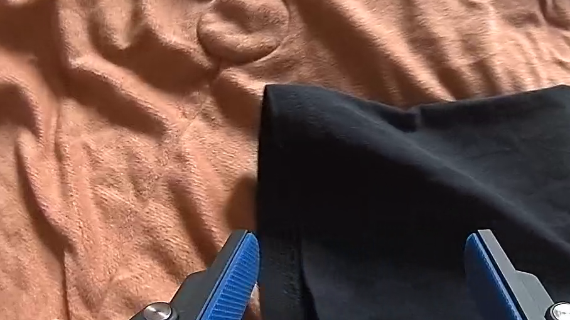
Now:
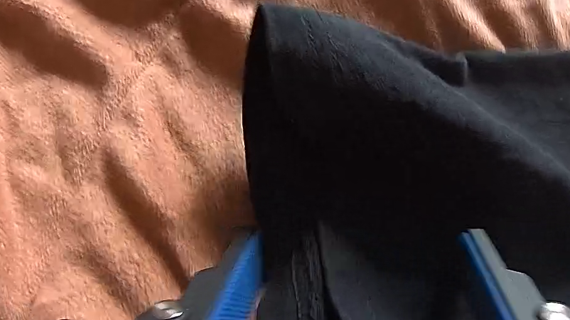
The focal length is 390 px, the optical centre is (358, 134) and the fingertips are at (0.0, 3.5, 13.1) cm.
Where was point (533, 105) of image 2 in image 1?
[474, 141]
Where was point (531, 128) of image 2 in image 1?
[470, 160]
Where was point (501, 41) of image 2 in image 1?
[450, 93]
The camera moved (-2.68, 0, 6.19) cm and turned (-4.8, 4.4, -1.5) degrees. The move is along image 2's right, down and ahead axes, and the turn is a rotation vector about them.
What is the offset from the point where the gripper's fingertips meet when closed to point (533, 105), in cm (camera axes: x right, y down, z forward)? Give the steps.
Same point in image 1: (474, 141)
Lens distortion: too large to triangulate
Depth by eye ≈ 15.5 cm
Right of the camera ≈ 7.5 cm
Down from the camera ≈ -1.2 cm
From the fingertips = (right, down, depth) - fingertips = (7.5, -1.2, 15.5) - (0.0, 3.5, 13.1) = (7.5, -4.7, 2.4) cm
Between the fingers? no
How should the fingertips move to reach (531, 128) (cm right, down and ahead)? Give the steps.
Same point in image 1: (470, 160)
Lens distortion: too large to triangulate
Depth by eye ≈ 15.0 cm
Right of the camera ≈ 7.1 cm
Down from the camera ≈ -0.2 cm
From the fingertips = (right, down, depth) - fingertips = (7.1, -0.2, 15.0) - (0.0, 3.5, 13.1) = (7.1, -3.7, 1.9) cm
Between the fingers? no
